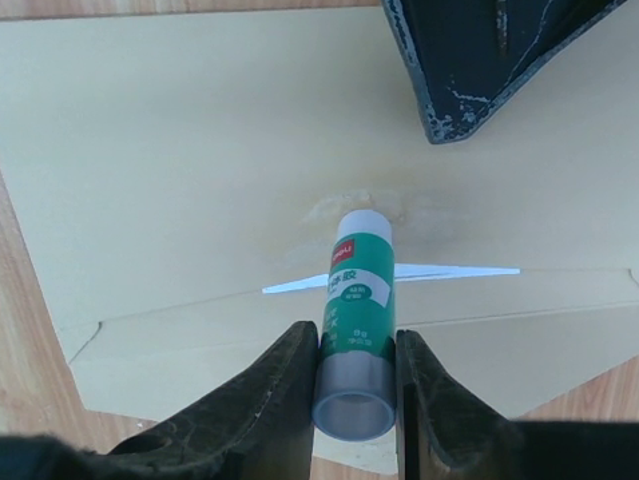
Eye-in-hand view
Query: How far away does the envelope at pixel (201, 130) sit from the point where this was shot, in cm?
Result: 16.9 cm.
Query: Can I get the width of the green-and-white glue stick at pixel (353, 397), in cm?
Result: 1.7 cm.
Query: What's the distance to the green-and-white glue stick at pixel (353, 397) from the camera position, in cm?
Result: 12.6 cm.
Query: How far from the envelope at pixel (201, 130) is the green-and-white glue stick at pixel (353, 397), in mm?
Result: 94 mm.
